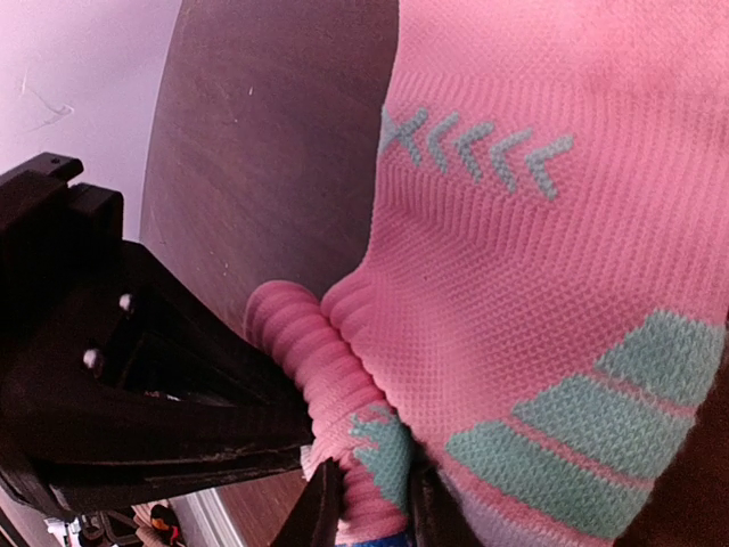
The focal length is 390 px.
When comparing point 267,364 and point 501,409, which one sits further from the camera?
point 267,364

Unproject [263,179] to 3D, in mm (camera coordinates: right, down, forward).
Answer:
(-47, -40, 162)

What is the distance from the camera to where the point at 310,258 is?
0.438 feet

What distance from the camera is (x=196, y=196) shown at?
0.249 m

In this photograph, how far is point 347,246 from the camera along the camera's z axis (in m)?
0.117

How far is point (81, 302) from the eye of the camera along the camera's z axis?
2.86 inches

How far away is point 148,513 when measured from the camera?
1.637 feet

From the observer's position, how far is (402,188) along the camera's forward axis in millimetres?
90

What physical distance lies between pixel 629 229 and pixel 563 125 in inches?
0.86

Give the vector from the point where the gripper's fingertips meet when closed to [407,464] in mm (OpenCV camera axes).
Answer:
(7, -11, -13)

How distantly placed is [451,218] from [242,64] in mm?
178

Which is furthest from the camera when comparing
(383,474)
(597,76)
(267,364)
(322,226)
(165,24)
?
(165,24)

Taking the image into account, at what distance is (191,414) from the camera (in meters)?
0.073

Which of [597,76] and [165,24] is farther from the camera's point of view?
[165,24]

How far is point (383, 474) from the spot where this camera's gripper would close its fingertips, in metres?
0.019

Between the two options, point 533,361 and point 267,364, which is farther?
point 267,364

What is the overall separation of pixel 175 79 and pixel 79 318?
0.377m

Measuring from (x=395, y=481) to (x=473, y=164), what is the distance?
0.226 feet

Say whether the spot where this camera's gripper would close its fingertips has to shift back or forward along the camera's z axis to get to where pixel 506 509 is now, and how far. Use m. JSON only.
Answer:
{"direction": "back", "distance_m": 0.031}

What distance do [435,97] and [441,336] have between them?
0.054 meters

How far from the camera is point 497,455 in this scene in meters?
0.066

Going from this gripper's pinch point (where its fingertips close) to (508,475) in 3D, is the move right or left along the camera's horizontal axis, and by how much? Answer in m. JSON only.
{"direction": "right", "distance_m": 0.025}

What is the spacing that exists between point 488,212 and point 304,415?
64mm

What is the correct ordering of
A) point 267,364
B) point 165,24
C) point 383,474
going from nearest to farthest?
point 383,474 < point 267,364 < point 165,24

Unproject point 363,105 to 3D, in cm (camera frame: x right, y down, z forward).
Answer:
(-0.2, -5.0, 11.0)

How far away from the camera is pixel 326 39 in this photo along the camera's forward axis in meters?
0.125

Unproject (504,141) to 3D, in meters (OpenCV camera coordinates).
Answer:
(0.025, -0.024, 0.067)
